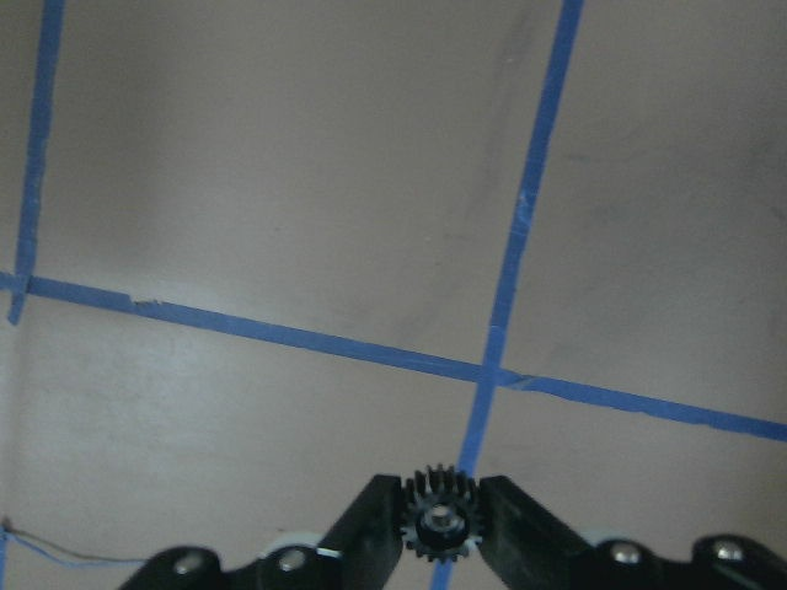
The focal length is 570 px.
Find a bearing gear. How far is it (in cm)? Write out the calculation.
Pixel: (440, 519)
Edge pixels: (403, 513), (478, 513)
Size in pixels = 478 - 403 = 75 px
True size: about 1.7 cm
Distance = focal length * true size / size in pixels = 570 * 1.7 / 75 = 12.9 cm
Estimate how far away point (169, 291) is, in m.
0.30
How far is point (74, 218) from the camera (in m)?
0.29
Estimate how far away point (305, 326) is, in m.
0.30
